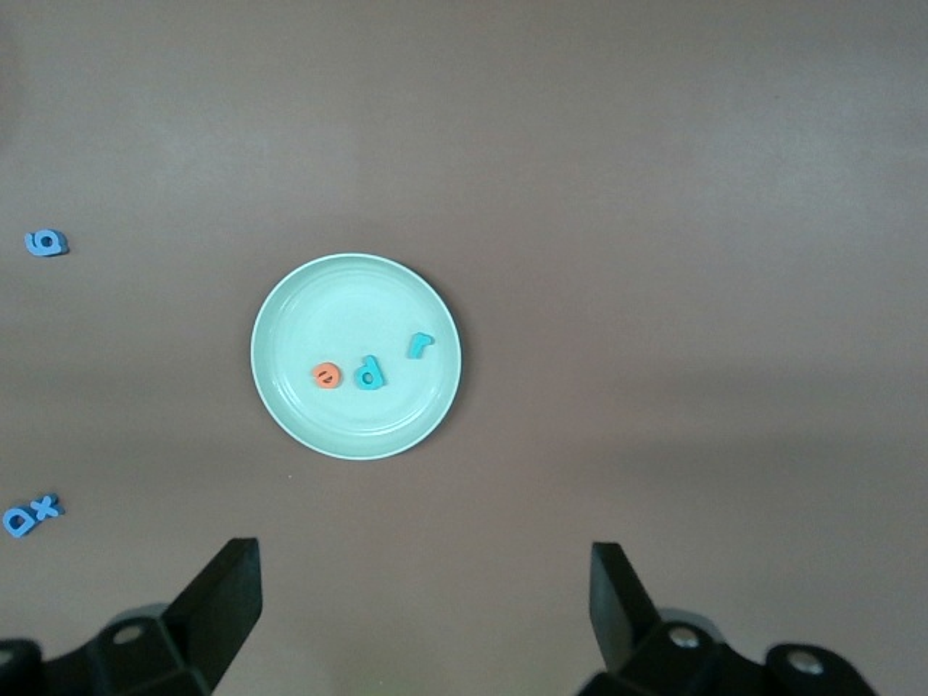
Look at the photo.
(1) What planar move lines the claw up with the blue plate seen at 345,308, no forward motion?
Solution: Left 10.2 cm / up 5.6 cm.
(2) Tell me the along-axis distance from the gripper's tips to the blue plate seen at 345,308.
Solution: Around 38.5 cm.
